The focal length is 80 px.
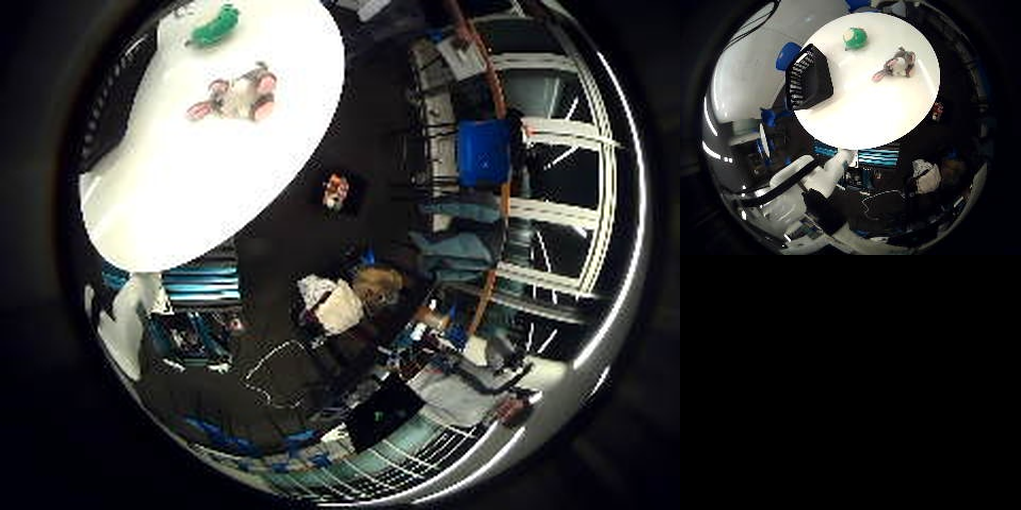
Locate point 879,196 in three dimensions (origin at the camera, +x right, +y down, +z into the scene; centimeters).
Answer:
(57.6, 134.0, 112.6)

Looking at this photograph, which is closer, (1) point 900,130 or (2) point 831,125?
(1) point 900,130

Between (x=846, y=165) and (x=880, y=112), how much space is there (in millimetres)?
293

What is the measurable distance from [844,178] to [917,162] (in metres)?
0.899

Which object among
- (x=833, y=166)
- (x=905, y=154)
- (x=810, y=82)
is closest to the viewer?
(x=833, y=166)

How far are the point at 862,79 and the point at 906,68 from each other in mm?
205

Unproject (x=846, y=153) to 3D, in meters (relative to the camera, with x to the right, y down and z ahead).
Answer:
(-0.014, 0.148, 0.407)

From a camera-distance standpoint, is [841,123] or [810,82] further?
[810,82]

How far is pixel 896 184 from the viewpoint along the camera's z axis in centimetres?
98.0

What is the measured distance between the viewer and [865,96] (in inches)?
14.03

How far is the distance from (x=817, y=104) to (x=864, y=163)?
0.482 metres

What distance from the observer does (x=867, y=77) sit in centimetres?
33.9

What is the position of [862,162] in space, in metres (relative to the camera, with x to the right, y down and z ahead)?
(0.085, 0.232, 0.474)

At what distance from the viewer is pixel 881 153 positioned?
427 millimetres

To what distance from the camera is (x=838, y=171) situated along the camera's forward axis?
295mm

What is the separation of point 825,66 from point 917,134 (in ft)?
3.901

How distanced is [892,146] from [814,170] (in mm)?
394

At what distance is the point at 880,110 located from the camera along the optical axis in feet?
1.109

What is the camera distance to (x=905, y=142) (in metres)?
0.899

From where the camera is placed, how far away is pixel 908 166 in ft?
2.931

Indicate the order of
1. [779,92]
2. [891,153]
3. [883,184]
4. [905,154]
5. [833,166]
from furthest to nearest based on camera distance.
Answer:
[779,92] → [883,184] → [905,154] → [891,153] → [833,166]

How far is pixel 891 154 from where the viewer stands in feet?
1.321

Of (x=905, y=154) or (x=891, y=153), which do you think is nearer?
(x=891, y=153)
